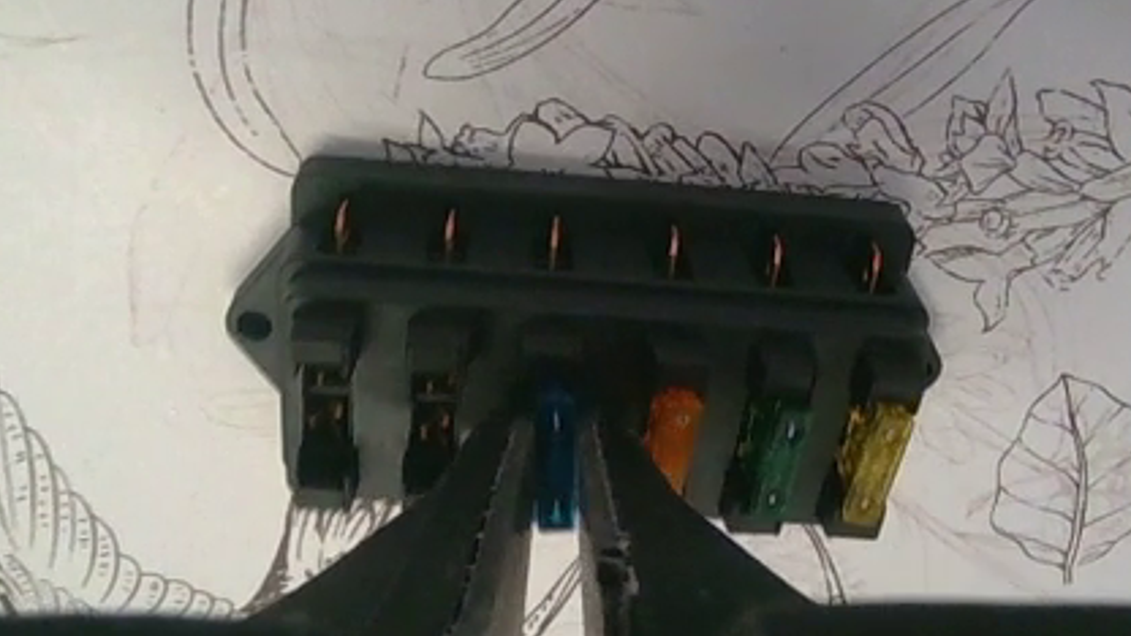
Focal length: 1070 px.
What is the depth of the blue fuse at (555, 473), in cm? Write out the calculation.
Real span ≈ 2.1 cm
Endpoints: (555, 384), (555, 528)
Span in the image = 528 − 384 = 144 px
Depth = focal length × real span / span in the image = 1070 × 2.1 / 144 = 15.6 cm
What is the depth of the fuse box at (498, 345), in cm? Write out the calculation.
Real span ≈ 10.5 cm
Endpoints: (228, 325), (933, 379)
Span in the image = √((933 − 228)² + (379 − 325)²) = 707 px
Depth = focal length × real span / span in the image = 1070 × 10.5 / 707 = 15.9 cm
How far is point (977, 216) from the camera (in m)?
0.171
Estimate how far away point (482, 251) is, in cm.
15.2
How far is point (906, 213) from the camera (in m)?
0.170
